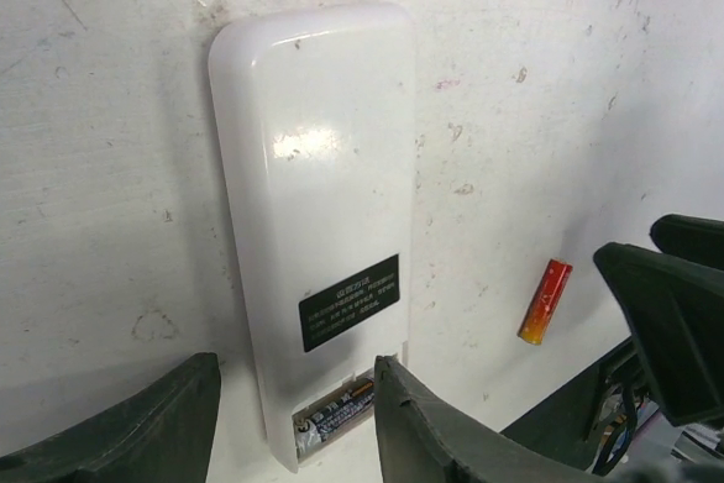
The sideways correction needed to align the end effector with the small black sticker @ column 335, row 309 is 11 mm right.
